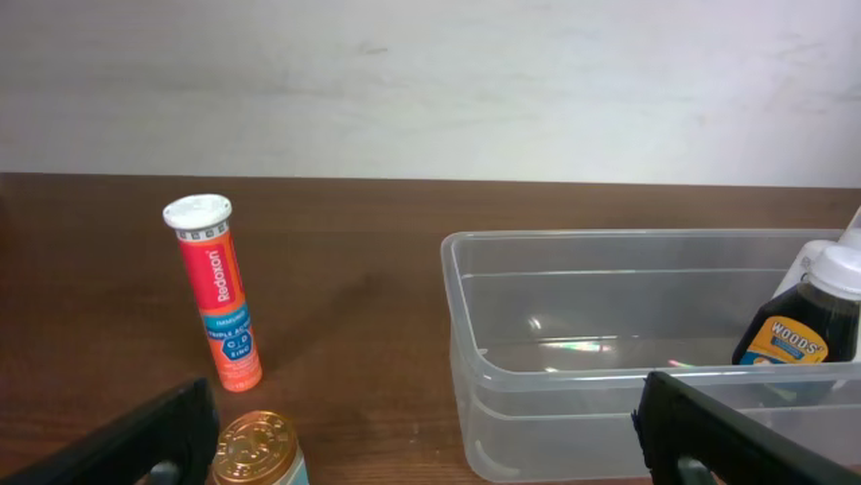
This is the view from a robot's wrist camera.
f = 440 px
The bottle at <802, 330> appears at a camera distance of 27.9 cm.
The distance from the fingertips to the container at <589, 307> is 27.6 cm.
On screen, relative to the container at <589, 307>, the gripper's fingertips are lower.
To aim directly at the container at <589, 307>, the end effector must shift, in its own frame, down.
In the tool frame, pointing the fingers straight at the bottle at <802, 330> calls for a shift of 24.0 cm to the right and 10.1 cm down.
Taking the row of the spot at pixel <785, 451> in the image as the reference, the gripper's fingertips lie above it.
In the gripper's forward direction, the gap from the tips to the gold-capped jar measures 7.1 cm.
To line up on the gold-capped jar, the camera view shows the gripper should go down.
